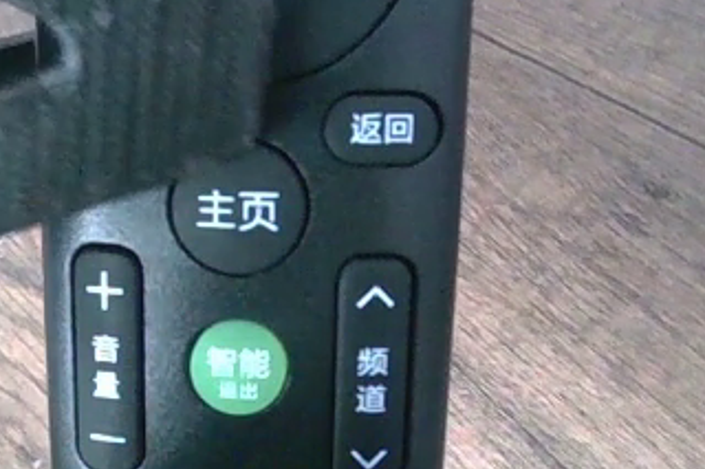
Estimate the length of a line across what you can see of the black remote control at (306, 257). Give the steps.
Physical size ≈ 3.7 cm
Edges: (47, 257), (454, 257)
Size in the image = 454 - 47 = 407 px
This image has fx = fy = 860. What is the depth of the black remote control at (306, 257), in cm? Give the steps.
Depth = focal length * physical size / size in the image = 860 * 3.7 / 407 = 7.8 cm
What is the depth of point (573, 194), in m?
0.206
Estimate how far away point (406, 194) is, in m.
0.074
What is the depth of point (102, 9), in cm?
6.4
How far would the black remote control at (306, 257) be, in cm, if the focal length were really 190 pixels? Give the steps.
Depth = focal length * physical size / size in the image = 190 * 3.7 / 407 = 1.7 cm
